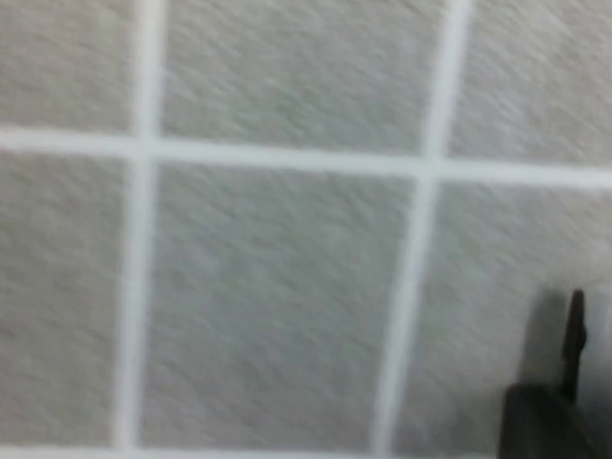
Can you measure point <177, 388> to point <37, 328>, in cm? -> 2.6
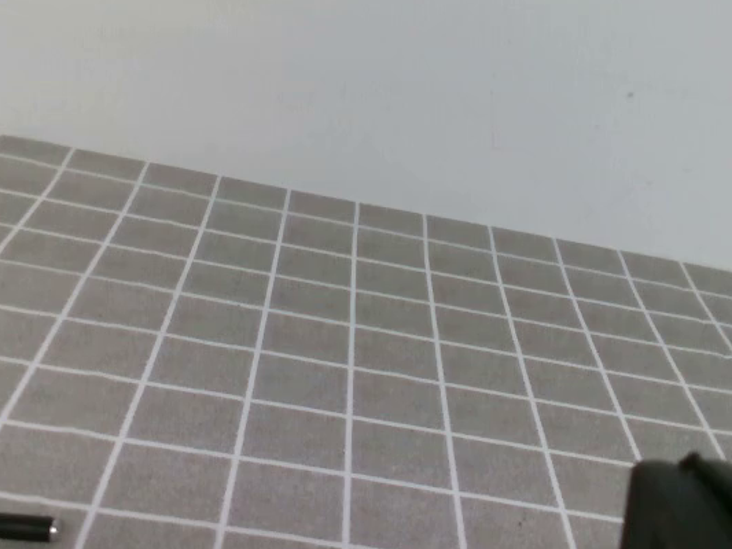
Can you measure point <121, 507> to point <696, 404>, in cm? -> 36.3
